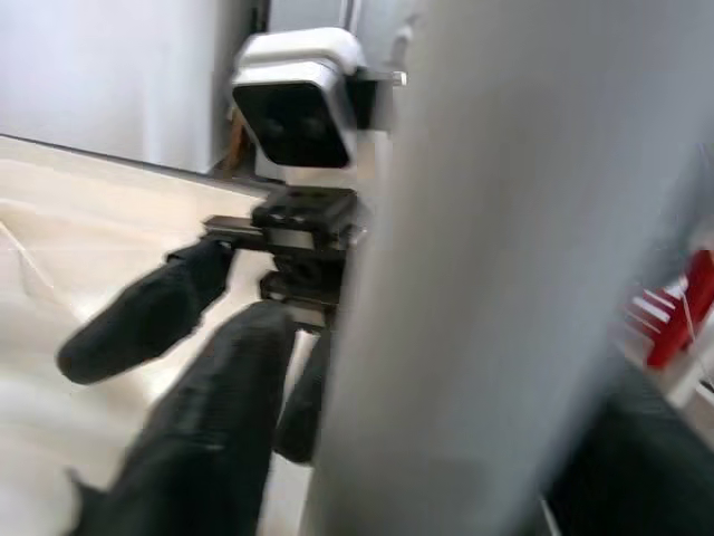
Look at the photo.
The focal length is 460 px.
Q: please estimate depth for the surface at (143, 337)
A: 151mm.
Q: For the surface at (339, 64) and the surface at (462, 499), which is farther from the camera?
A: The surface at (339, 64).
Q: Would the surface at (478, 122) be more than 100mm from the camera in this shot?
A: No.
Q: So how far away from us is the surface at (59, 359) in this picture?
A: 141mm.
